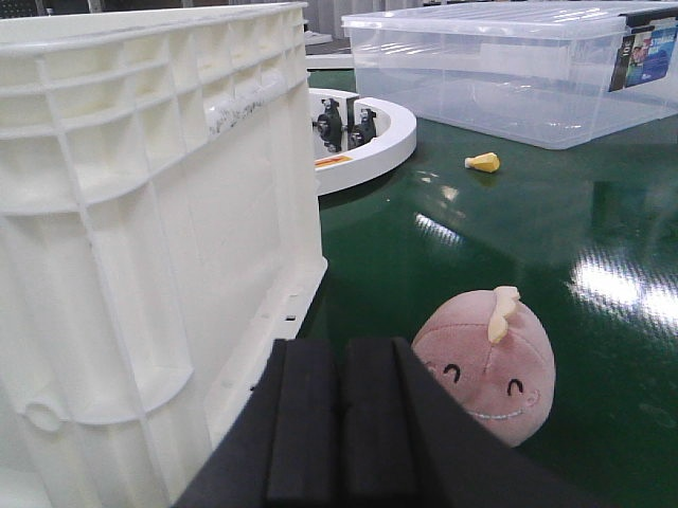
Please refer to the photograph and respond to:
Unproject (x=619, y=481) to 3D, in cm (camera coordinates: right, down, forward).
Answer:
(14.7, 12.3, 26.9)

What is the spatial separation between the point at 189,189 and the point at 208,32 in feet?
0.234

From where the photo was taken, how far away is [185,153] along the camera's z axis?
0.740 feet

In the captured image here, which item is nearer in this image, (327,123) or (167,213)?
(167,213)

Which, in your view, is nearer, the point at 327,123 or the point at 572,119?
the point at 572,119

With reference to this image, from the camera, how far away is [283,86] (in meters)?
0.345

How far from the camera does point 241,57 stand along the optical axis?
0.905ft

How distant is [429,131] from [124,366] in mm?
772

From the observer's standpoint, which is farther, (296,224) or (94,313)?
(296,224)

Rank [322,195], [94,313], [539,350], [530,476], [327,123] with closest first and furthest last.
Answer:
1. [530,476]
2. [94,313]
3. [539,350]
4. [322,195]
5. [327,123]

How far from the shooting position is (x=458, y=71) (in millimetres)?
876

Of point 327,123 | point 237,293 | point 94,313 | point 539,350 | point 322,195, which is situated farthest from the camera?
point 327,123

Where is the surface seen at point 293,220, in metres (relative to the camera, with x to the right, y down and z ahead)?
(-0.031, -0.016, 0.422)

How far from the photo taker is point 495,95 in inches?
32.51

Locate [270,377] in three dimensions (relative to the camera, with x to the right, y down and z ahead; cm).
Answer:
(-1.1, 2.6, 9.9)

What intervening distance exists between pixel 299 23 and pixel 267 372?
0.316 metres

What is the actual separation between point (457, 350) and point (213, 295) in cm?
13.6

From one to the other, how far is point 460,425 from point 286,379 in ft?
0.106

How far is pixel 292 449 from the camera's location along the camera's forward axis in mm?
80

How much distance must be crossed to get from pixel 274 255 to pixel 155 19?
0.663ft

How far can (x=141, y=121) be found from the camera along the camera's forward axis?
20.0 cm

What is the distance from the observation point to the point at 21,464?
230 mm

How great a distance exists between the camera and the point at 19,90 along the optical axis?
158mm
